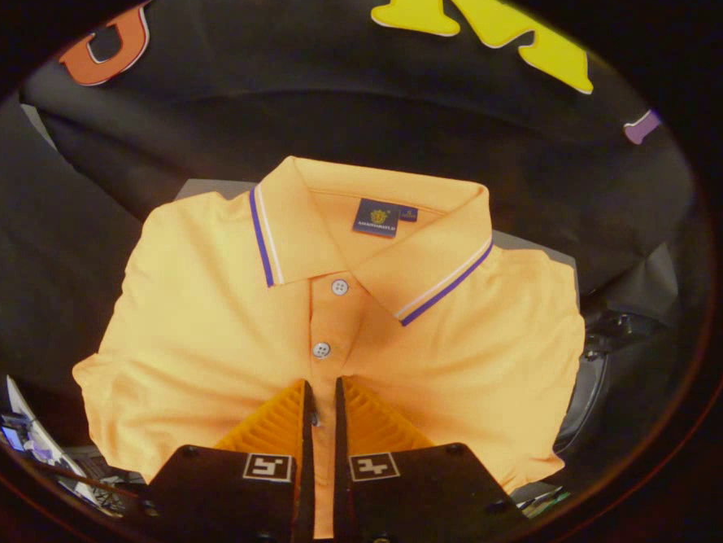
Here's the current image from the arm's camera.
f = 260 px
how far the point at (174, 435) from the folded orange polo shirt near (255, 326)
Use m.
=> about 0.105 m
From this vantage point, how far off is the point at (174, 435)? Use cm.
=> about 9.8 cm
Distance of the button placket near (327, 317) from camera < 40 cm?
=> yes
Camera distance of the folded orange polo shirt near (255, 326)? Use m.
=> about 0.141 m
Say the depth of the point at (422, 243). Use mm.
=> about 153 mm
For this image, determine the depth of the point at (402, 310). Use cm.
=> about 14.4 cm
